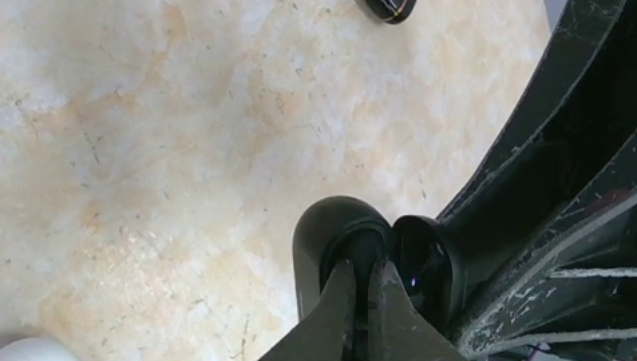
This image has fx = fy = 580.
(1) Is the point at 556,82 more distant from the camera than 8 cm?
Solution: Yes.
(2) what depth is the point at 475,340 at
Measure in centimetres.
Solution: 15.2 cm.
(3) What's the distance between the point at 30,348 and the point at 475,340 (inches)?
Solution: 7.9 in.
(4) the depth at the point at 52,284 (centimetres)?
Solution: 28.0 cm.
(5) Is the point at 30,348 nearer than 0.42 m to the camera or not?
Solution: Yes.
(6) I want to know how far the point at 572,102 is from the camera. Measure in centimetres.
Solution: 17.7 cm.
